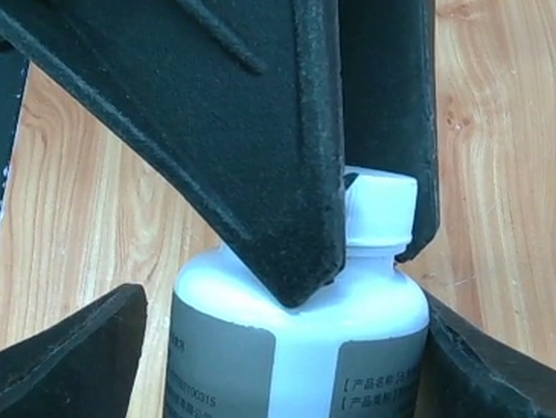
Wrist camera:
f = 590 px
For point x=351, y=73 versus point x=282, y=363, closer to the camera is point x=282, y=363.
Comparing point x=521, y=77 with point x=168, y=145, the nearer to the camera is point x=168, y=145.
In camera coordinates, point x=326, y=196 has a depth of 8.6 cm.
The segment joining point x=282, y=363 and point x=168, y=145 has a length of 3.9 cm.
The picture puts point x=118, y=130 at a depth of 9.7 cm.
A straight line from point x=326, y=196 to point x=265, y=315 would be 2.2 cm long.
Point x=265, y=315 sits 9.4 cm from the camera.
